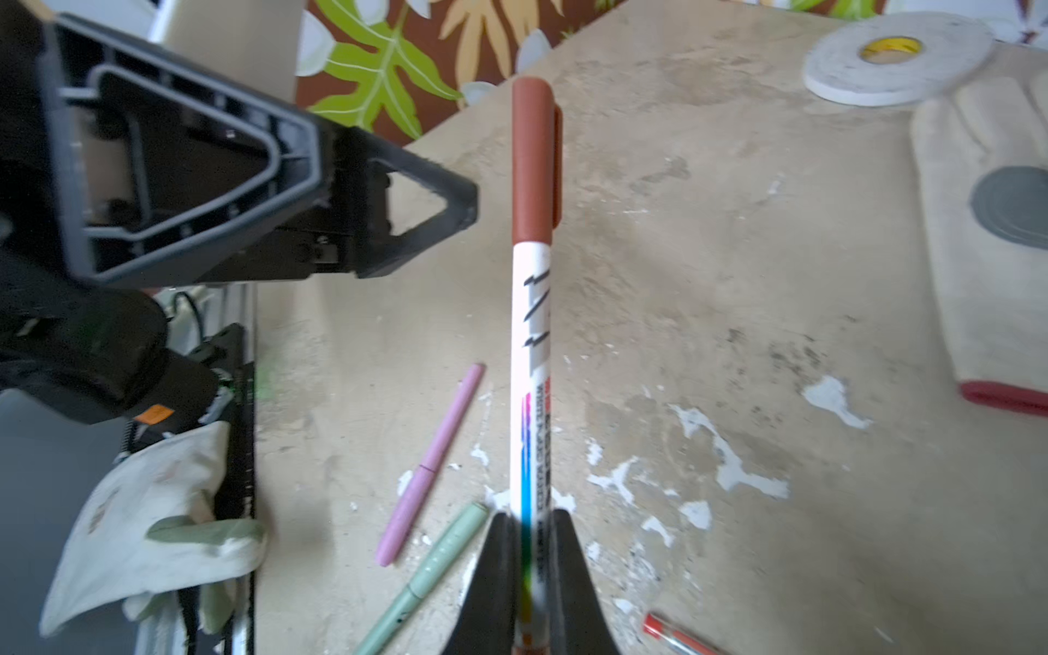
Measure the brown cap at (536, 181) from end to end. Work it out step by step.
Physical size ~ 4.1 cm
Opposite edges: (536, 241), (537, 78)
Size in the image = sqrt((537 - 536)**2 + (241 - 78)**2) = 163 px
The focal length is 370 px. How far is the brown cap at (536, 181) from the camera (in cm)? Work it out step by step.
Distance = focal length * physical size / size in the image = 370 * 4.1 / 163 = 9.3 cm
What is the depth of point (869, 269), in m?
0.237
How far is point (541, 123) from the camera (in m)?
0.097
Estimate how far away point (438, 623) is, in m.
0.212
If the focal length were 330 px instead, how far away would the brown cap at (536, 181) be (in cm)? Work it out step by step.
Distance = focal length * physical size / size in the image = 330 * 4.1 / 163 = 8.3 cm
